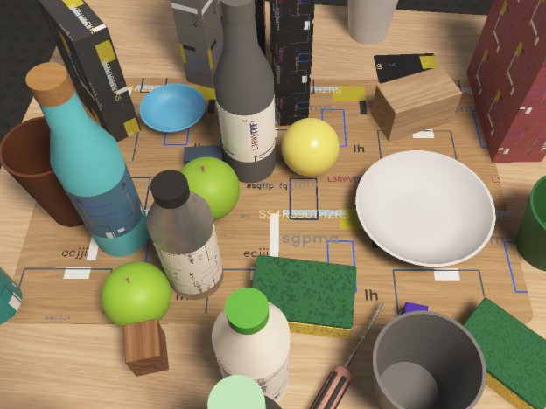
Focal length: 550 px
1. Find the depth of the card at (402, 65). Report lengths in centimetres. Reply in plain English.
75.3 cm or so.
2. Find the depth of the bowl at (172, 107). Report lengths in centimetres. Reply in plain English.
71.0 cm or so.
3. Find the depth of pixel (398, 100). Report lengths in centimetres. Reply in plain English.
64.6 cm or so.
4. Find the depth of pixel (439, 226). Report lengths in centimetres. Reply in plain English.
60.5 cm or so.
